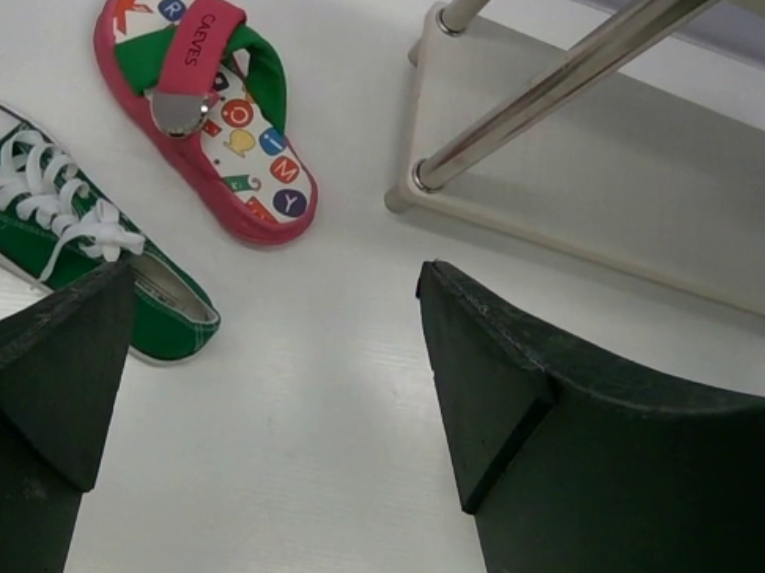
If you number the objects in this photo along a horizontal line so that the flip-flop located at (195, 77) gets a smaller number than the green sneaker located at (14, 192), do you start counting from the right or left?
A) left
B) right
B) right
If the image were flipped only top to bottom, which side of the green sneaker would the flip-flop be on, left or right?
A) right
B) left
A) right
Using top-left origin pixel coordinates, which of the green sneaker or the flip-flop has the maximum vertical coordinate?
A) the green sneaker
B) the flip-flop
A) the green sneaker
